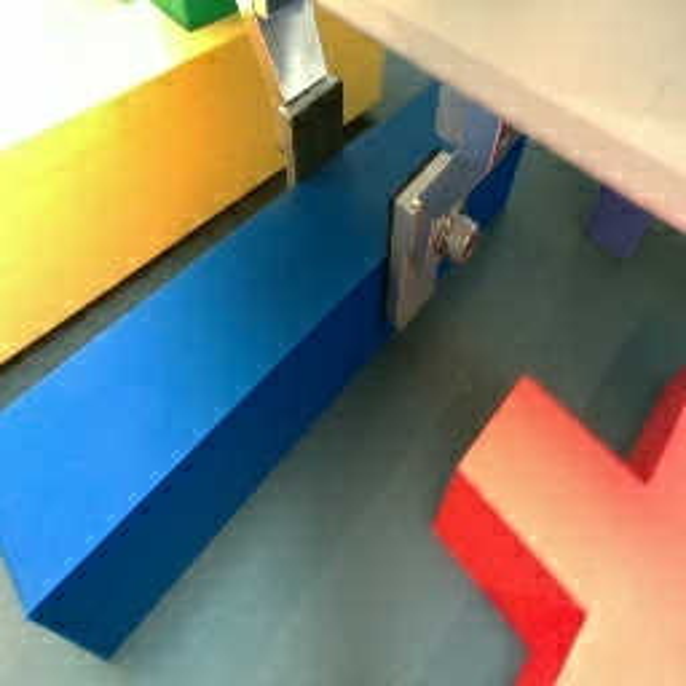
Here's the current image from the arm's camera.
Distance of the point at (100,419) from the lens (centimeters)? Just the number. 10.4
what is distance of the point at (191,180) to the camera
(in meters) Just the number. 0.163
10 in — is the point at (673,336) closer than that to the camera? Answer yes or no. Yes.
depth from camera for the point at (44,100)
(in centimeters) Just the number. 12.7
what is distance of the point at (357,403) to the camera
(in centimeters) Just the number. 14.1
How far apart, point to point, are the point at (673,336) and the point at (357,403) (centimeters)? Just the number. 12.5
